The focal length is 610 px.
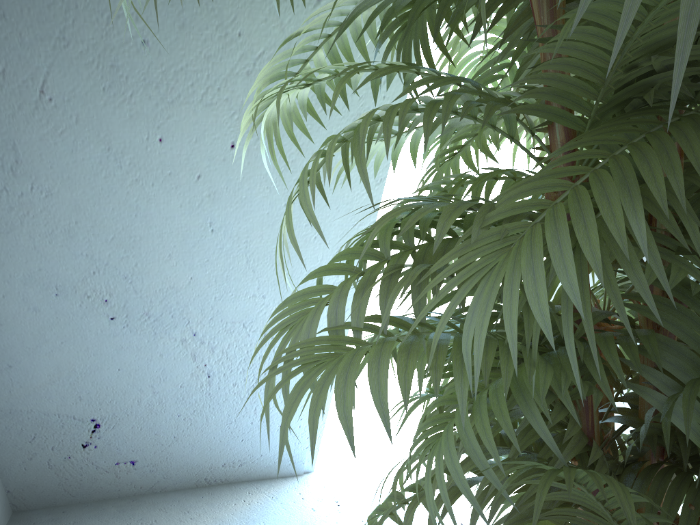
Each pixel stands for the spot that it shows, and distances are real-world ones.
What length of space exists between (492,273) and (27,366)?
1687 millimetres

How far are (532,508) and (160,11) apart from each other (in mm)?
1093

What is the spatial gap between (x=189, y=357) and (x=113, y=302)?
0.32 m

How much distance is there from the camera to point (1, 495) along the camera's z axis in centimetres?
206

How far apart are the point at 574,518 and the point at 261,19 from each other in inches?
42.5

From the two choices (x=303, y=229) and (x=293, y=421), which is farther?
(x=293, y=421)

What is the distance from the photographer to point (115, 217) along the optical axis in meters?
1.48

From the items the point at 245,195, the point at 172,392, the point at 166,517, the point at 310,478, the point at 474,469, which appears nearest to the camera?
the point at 474,469

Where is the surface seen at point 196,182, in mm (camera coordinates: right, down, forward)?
(-372, -193, 1471)

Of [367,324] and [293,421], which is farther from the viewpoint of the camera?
[293,421]

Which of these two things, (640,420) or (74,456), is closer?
(640,420)

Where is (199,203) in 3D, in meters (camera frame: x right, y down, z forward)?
(-0.38, -0.15, 1.51)

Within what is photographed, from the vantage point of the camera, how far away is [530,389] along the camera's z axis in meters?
0.51

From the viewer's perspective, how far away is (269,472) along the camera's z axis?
2.43 meters

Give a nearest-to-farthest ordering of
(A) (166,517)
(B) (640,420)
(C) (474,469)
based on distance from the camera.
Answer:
(B) (640,420), (C) (474,469), (A) (166,517)

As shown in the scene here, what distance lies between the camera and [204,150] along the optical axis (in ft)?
4.65

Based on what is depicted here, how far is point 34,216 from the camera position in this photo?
1426 millimetres

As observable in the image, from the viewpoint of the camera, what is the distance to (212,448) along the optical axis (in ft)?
7.33

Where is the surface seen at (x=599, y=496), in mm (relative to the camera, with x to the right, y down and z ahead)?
(218, 204, 529)

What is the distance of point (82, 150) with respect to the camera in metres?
1.35

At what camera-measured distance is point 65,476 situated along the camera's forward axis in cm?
213

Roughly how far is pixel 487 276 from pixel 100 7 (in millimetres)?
1058

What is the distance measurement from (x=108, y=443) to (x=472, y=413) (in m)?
1.75
